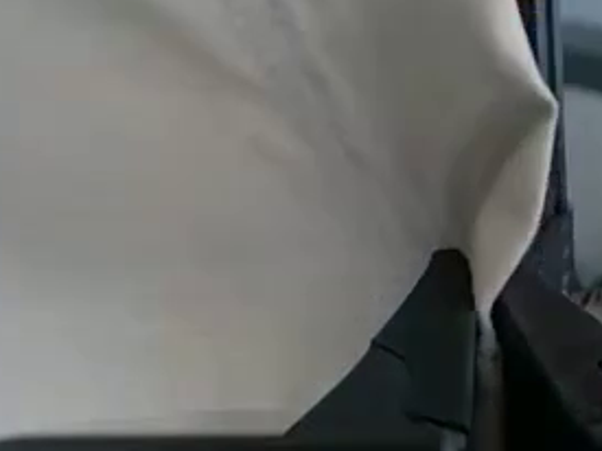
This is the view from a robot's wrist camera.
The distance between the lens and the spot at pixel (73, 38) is 0.259 m.
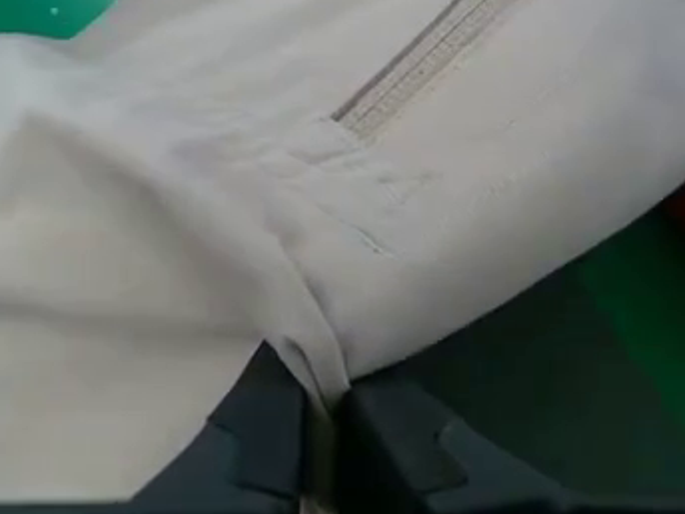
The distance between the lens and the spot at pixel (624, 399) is 0.323 m.
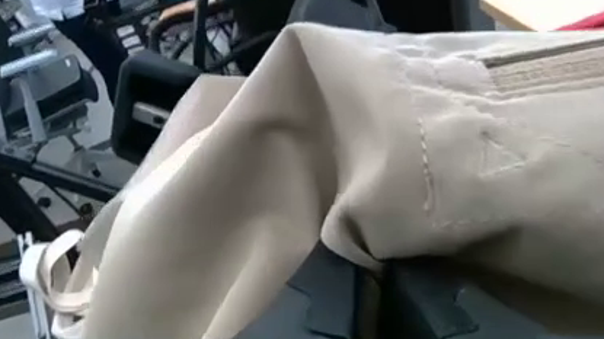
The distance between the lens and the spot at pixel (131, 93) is 0.246 m.
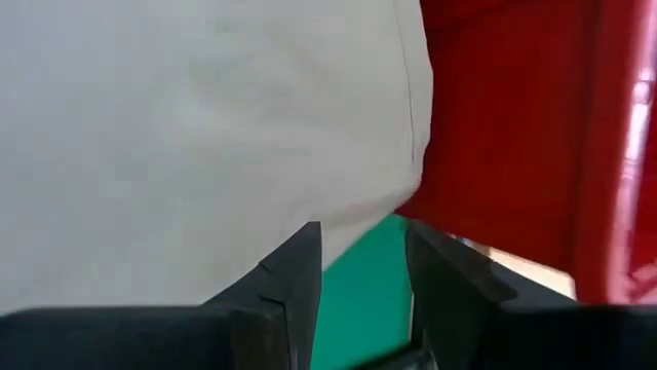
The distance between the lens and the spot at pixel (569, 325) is 0.042 m.
